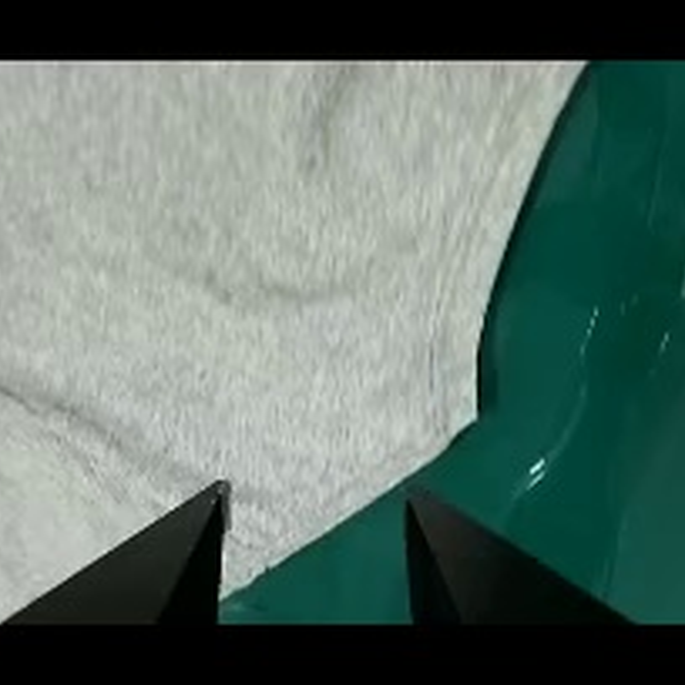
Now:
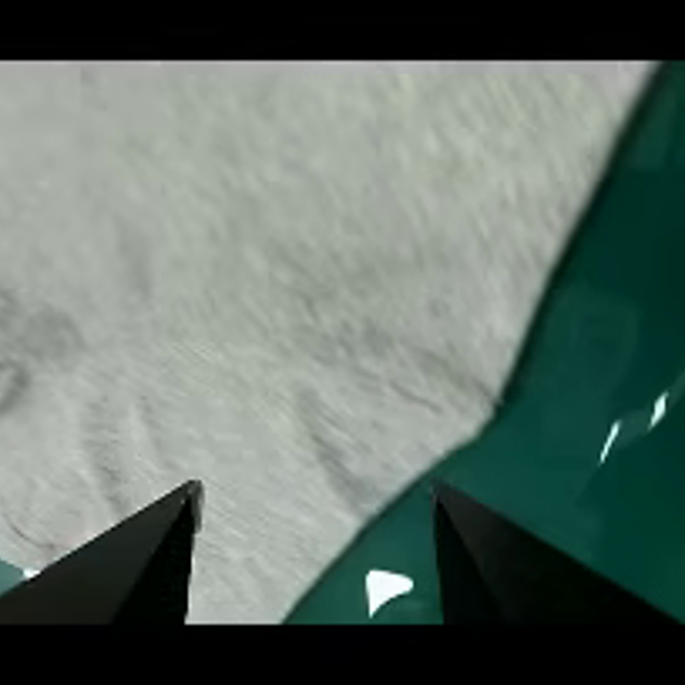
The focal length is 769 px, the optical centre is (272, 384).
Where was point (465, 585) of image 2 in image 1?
on the gripper
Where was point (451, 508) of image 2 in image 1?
on the gripper
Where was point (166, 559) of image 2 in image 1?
on the gripper
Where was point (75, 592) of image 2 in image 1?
on the gripper
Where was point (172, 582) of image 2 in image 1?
on the gripper
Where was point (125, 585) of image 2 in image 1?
on the gripper
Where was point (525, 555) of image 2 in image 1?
on the gripper
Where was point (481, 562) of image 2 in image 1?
on the gripper
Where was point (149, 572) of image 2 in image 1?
on the gripper
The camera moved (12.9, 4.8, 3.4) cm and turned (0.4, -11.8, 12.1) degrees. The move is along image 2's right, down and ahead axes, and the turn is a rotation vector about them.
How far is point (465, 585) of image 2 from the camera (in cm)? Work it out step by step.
Same point in image 1: it moves with the camera, so can't triangulate
Depth by eye: about 13.7 cm
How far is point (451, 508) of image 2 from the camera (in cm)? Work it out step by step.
Same point in image 1: it moves with the camera, so can't triangulate
Depth by eye: about 14.5 cm
